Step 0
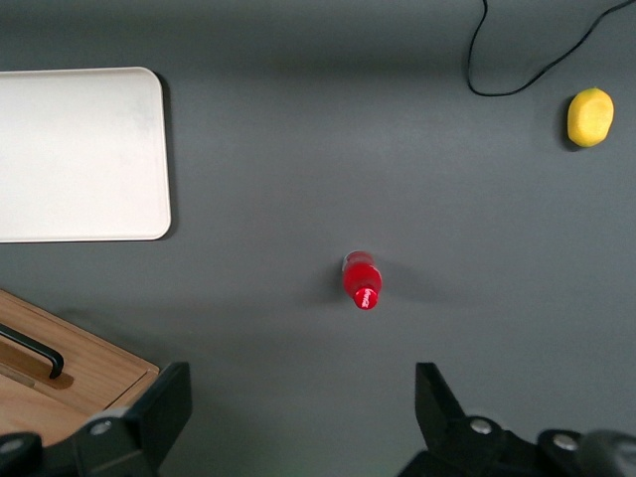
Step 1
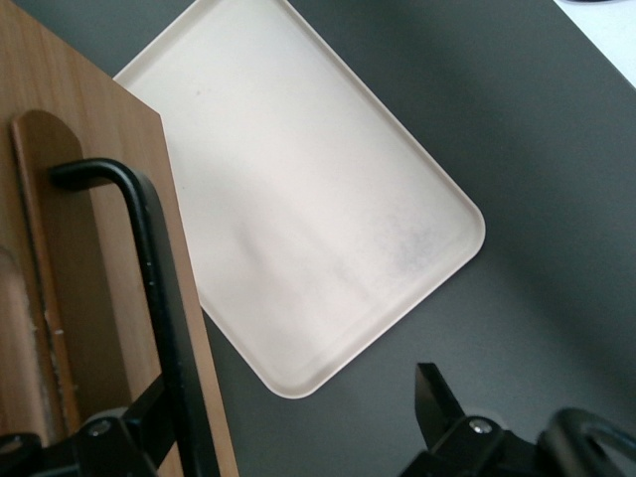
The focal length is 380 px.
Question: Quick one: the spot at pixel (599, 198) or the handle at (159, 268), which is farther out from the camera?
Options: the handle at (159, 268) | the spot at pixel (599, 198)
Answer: the spot at pixel (599, 198)

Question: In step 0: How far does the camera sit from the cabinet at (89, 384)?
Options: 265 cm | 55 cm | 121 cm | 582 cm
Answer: 55 cm

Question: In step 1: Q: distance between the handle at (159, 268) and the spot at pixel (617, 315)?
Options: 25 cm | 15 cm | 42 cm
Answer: 42 cm

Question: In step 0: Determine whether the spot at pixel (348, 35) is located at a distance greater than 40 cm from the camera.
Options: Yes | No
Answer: Yes

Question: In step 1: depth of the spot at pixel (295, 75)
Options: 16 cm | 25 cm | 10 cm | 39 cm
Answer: 39 cm

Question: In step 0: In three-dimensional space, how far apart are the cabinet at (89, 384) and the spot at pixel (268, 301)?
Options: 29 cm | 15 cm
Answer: 29 cm

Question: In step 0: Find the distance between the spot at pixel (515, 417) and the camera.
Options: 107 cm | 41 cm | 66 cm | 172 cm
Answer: 66 cm

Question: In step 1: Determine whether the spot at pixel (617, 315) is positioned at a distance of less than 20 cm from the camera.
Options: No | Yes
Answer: No

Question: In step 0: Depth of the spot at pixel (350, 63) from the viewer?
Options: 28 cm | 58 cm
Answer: 58 cm

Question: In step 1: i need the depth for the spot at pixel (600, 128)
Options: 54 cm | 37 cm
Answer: 37 cm

